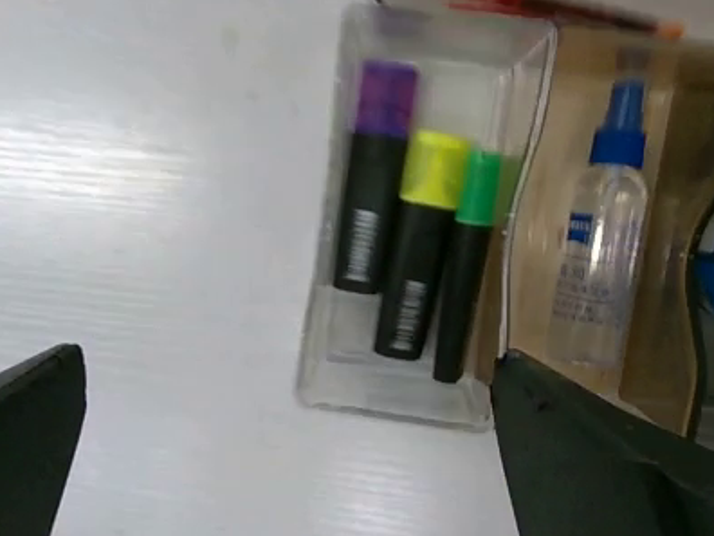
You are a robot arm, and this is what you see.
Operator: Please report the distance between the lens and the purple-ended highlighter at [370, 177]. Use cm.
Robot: 32 centimetres
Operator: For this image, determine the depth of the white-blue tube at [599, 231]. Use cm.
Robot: 32 centimetres
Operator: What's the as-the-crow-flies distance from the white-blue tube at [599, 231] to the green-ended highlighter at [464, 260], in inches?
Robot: 2 inches
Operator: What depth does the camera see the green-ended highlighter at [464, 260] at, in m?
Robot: 0.32 metres
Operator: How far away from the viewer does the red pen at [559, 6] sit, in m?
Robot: 0.33 metres
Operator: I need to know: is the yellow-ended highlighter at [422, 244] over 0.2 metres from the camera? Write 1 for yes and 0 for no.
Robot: 1
